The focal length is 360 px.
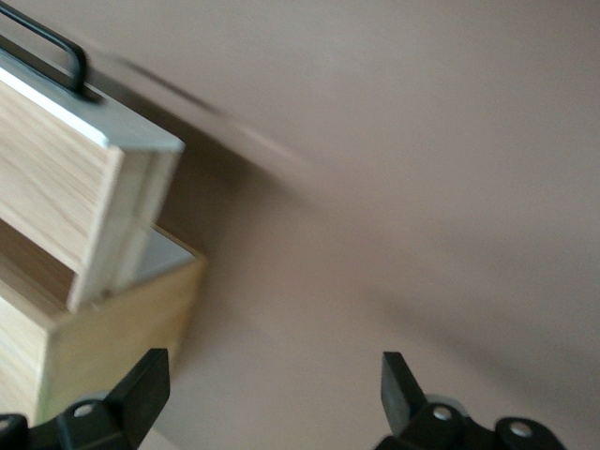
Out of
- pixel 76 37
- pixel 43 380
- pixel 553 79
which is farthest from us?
pixel 76 37

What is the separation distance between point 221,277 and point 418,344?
0.246m

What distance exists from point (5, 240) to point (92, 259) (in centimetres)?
13.3

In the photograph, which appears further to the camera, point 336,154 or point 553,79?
point 336,154

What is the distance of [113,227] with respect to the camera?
303mm

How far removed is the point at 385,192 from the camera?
35.7cm

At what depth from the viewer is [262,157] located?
1.319ft

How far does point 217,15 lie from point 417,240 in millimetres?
317

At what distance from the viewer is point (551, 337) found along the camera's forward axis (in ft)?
1.073

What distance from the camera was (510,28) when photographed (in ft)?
0.950

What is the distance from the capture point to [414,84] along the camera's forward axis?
326 millimetres

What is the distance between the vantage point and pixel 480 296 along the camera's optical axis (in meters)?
0.344

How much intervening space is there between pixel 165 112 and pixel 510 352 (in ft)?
1.510

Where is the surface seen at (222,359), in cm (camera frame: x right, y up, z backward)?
(-10.8, -18.1, -49.1)

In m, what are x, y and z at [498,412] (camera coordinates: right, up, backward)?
(0.197, -0.187, -0.361)

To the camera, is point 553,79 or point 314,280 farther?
point 314,280

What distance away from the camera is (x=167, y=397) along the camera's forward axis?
146mm
